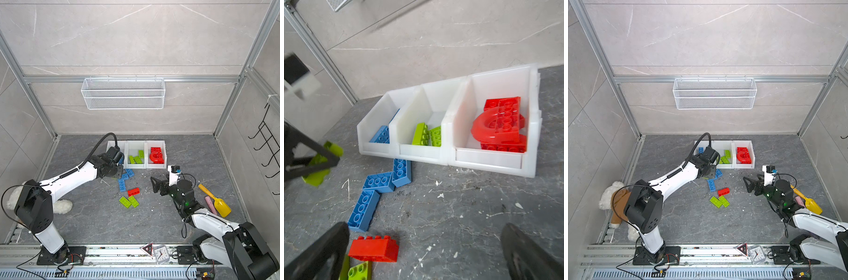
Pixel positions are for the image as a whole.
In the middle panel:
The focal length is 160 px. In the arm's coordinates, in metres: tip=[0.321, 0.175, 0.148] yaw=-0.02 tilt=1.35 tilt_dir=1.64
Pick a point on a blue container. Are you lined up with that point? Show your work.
Blue container: pixel (373, 131)
Going straight down, the gripper lands at: (468, 279)
Error right in the picture ~ -0.179 m
Error up in the picture ~ 0.293 m
Picture right, in the arm's axes = (cos(yaw), sin(yaw)) = (cos(-0.02), sin(-0.02)) = (1.000, -0.020)
Picture up, in the arm's axes = (-sin(yaw), cos(yaw)) = (0.020, 1.000)
Move = error right * picture right + error up * picture up = -0.179 * (1.000, -0.020) + 0.293 * (0.020, 1.000) = (-0.173, 0.297) m
Target = tip + move = (0.321, 0.175) + (-0.173, 0.297) = (0.148, 0.472) m
Length of the move = sqrt((-0.173)**2 + 0.297**2) = 0.344 m
Lined up (within 0.02 m)? 0.344 >= 0.02, so no
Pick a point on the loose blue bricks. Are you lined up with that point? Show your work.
Loose blue bricks: pixel (378, 180)
Going straight down, the gripper lands at: (468, 279)
Error right in the picture ~ -0.145 m
Error up in the picture ~ 0.153 m
Picture right, in the arm's axes = (cos(yaw), sin(yaw)) = (cos(-0.02), sin(-0.02)) = (1.000, -0.020)
Picture up, in the arm's axes = (-sin(yaw), cos(yaw)) = (0.020, 1.000)
Move = error right * picture right + error up * picture up = -0.145 * (1.000, -0.020) + 0.153 * (0.020, 1.000) = (-0.142, 0.156) m
Target = tip + move = (0.321, 0.175) + (-0.142, 0.156) = (0.179, 0.331) m
Length of the move = sqrt((-0.142)**2 + 0.156**2) = 0.211 m
Lined up (within 0.02 m)? 0.211 >= 0.02, so no
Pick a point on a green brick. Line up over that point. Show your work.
Green brick: pixel (315, 174)
Going straight down, the gripper lands at: (468, 279)
Error right in the picture ~ -0.180 m
Error up in the picture ~ 0.108 m
Picture right, in the arm's axes = (cos(yaw), sin(yaw)) = (cos(-0.02), sin(-0.02)) = (1.000, -0.020)
Picture up, in the arm's axes = (-sin(yaw), cos(yaw)) = (0.020, 1.000)
Move = error right * picture right + error up * picture up = -0.180 * (1.000, -0.020) + 0.108 * (0.020, 1.000) = (-0.178, 0.112) m
Target = tip + move = (0.321, 0.175) + (-0.178, 0.112) = (0.143, 0.287) m
Length of the move = sqrt((-0.178)**2 + 0.112**2) = 0.210 m
Lined up before moving (within 0.02 m)? 0.210 >= 0.02, so no
